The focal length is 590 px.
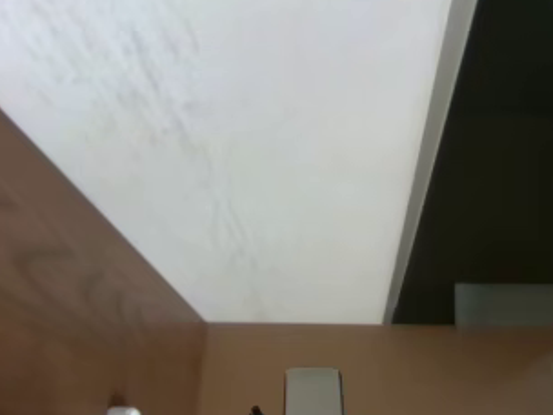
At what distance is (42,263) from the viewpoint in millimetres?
582

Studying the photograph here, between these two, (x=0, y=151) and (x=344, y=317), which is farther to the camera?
(x=344, y=317)

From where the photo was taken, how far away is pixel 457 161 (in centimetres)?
65.3

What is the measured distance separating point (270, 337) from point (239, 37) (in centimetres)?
85.1

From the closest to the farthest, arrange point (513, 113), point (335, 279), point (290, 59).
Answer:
point (290, 59) < point (513, 113) < point (335, 279)

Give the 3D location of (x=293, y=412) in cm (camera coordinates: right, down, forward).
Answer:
(0.3, 3.0, 8.5)

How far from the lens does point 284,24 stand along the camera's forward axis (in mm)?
401

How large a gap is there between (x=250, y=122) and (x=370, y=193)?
0.571 feet

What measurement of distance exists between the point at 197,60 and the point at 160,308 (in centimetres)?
57.4

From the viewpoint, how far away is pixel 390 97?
468mm

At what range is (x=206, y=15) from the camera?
1.305 ft

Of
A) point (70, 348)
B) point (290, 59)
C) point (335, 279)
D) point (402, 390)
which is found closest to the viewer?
point (290, 59)

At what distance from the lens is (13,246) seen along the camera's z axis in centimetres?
53.3

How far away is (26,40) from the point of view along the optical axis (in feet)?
1.428

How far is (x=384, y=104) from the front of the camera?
1.563ft

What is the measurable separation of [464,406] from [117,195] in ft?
2.505

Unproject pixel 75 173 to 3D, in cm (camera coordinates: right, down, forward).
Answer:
(-20.5, -3.4, 62.7)

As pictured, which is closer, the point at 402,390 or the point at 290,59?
the point at 290,59

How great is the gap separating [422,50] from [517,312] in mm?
867

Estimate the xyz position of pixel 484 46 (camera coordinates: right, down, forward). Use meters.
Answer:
(0.169, -0.130, 0.475)

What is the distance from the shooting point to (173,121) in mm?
520

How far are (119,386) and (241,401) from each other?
0.412 metres

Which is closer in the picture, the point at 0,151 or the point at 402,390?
the point at 0,151
